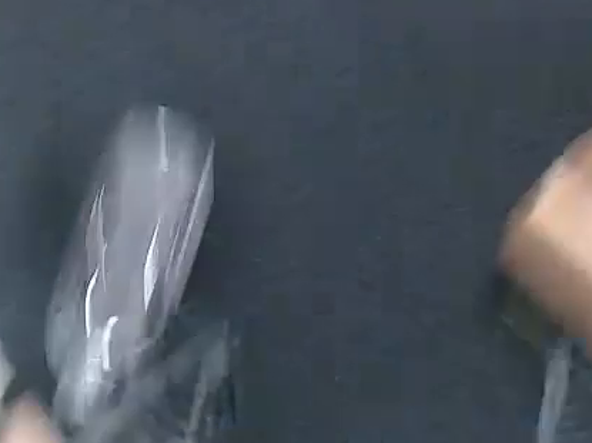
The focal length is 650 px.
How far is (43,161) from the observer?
0.916 ft

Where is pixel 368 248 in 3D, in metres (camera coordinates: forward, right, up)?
(0.260, 0.029, -0.011)

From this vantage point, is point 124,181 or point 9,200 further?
point 9,200

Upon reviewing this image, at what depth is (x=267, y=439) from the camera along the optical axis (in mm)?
240

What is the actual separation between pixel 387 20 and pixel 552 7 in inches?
2.84

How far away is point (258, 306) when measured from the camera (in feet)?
0.837

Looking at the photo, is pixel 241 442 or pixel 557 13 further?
pixel 557 13

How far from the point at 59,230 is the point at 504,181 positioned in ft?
0.605

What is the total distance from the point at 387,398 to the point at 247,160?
0.113 m

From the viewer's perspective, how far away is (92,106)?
286 mm

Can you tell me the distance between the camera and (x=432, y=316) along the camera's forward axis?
0.821ft

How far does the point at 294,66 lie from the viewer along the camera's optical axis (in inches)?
11.30

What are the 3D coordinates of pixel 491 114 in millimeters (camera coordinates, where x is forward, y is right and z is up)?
(275, 82, 45)

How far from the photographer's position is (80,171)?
277 mm

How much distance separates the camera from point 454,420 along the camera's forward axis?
0.238 metres

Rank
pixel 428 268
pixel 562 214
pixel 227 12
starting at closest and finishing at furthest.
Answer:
pixel 562 214 < pixel 428 268 < pixel 227 12

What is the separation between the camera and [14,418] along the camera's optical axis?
248mm

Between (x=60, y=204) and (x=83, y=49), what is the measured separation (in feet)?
0.238

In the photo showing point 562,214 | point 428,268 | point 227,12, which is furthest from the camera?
point 227,12

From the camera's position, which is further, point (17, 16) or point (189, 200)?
point (17, 16)

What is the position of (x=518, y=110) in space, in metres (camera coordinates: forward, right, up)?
(0.275, 0.094, 0.047)

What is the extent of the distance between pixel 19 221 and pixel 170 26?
10.8 centimetres

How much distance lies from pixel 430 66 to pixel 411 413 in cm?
14.7
